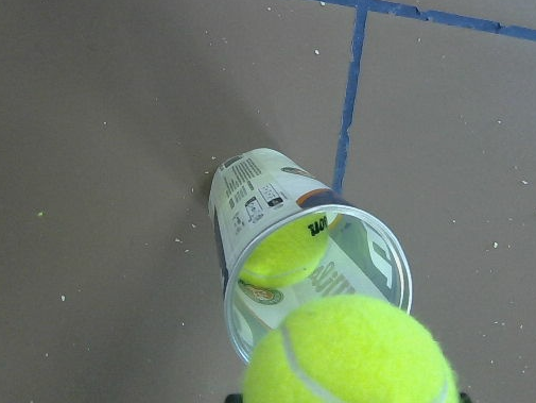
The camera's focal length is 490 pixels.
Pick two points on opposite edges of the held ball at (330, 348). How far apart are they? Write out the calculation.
Actual span ≈ 6.1 cm
Edges: (255, 348), (439, 348)
Span in pixels = 439 - 255 = 184 px
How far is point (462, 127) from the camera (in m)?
0.430
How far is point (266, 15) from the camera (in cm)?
37.9
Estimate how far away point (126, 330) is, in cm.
38.7
